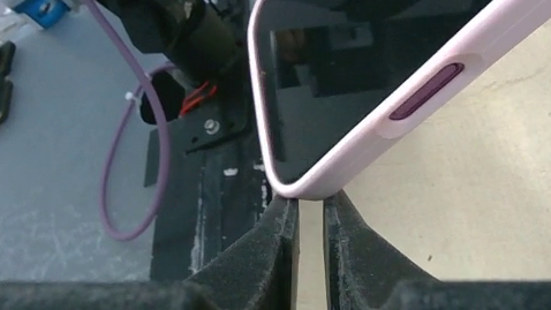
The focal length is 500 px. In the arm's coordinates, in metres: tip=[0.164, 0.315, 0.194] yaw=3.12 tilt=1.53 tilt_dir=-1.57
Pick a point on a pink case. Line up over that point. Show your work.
Pink case: pixel (492, 36)
Going straight down, the gripper lands at: (311, 194)
Gap right in the picture ~ 0.060 m
Gap up in the picture ~ -0.013 m (measured in the arm's xy plane; from this camera angle, the point appears above the landing spot)
Picture right, in the arm's axes = (cos(yaw), sin(yaw)) = (cos(3.12), sin(3.12)) = (-1.000, 0.022)
Picture up, in the arm's axes = (-sin(yaw), cos(yaw)) = (-0.022, -1.000)
Move = gap right * picture right + gap up * picture up = 0.060 * (-1.000, 0.022) + (-0.013) * (-0.022, -1.000) = (-0.060, 0.014) m
Target = tip + move = (0.164, 0.315) + (-0.060, 0.014) = (0.104, 0.329) m
Distance to move = sqrt((-0.060)**2 + 0.014**2) = 0.062 m
Lined up already (within 0.02 m)? 0.062 >= 0.02, so no
